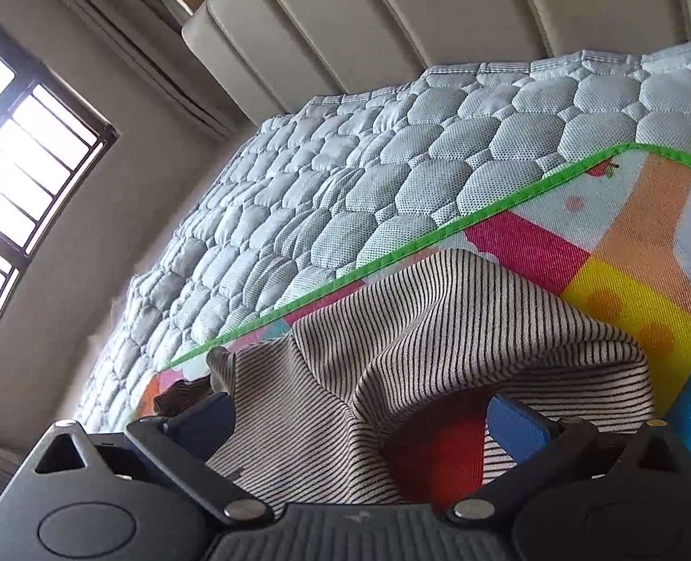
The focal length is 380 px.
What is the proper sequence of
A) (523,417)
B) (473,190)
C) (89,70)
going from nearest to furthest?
(523,417) < (473,190) < (89,70)

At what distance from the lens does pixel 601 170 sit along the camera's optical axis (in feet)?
0.776

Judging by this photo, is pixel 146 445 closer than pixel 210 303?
Yes

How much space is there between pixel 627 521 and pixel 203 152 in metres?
1.783

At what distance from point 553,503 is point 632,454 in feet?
0.096

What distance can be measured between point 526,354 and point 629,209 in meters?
0.140

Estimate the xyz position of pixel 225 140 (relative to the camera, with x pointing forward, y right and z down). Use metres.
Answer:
(1.563, -0.525, -0.613)

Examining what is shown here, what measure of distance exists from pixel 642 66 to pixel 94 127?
5.906ft

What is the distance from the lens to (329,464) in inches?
9.36

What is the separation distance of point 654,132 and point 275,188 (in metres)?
0.482

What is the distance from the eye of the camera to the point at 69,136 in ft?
4.117

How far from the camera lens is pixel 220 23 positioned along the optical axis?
0.630 metres

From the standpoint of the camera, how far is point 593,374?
0.559 ft

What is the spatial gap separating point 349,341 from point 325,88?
1.793ft

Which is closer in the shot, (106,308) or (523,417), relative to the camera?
(523,417)

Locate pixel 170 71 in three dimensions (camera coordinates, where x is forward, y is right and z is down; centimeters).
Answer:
(134.2, -73.6, -88.3)

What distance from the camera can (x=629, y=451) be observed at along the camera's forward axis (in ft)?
0.203

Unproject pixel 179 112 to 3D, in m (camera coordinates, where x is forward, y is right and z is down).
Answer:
(1.459, -0.715, -0.731)

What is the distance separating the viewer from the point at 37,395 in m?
1.208

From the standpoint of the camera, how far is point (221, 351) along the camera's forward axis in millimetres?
345

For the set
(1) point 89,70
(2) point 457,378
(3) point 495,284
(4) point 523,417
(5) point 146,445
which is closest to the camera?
(5) point 146,445

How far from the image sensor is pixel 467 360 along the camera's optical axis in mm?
190
